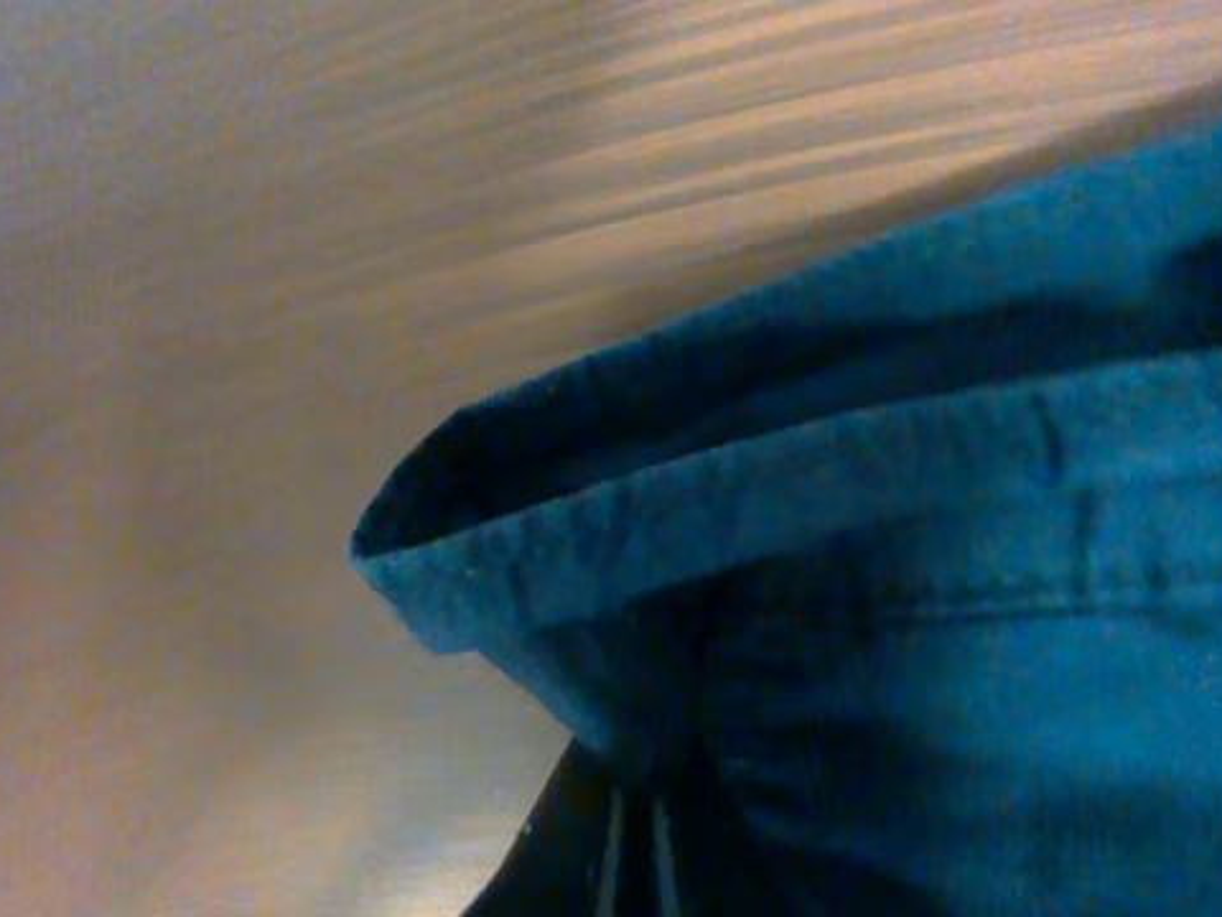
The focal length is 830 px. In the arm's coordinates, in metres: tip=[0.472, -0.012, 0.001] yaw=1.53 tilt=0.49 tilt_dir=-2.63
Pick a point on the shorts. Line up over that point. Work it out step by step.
Shorts: at (1024, 635)
Spot straight below the gripper: (659, 723)
Offset right in the image ≈ 0.042 m
Offset up in the image ≈ 0.015 m
Image right, in the arm's axes = (cos(yaw), sin(yaw)) = (cos(1.53), sin(1.53)) = (0.041, 0.999)
Image up, in the arm's axes = (-sin(yaw), cos(yaw)) = (-0.999, 0.041)
Move = offset right × image right + offset up × image up = 0.042 × (0.041, 0.999) + 0.015 × (-0.999, 0.041) = (-0.013, 0.043) m
Target = tip + move = (0.472, -0.012) + (-0.013, 0.043) = (0.459, 0.031) m
Distance to move = √((-0.013)² + 0.043²) = 0.045 m
Lined up before moving (within 0.02 m)? 0.045 ≥ 0.02, so no
